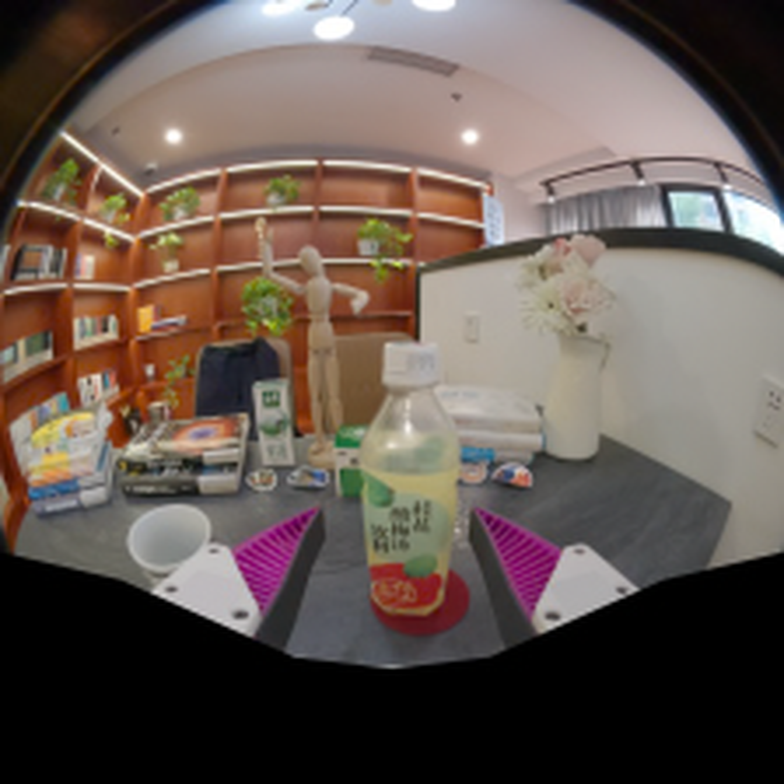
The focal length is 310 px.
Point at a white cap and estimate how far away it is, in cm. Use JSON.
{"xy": [411, 362], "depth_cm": 15.7}
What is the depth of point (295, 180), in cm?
195.0
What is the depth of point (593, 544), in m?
0.249
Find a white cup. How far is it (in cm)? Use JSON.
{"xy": [162, 540], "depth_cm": 17.1}
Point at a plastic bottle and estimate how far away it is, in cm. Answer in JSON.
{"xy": [411, 456], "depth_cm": 15.3}
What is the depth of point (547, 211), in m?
2.308
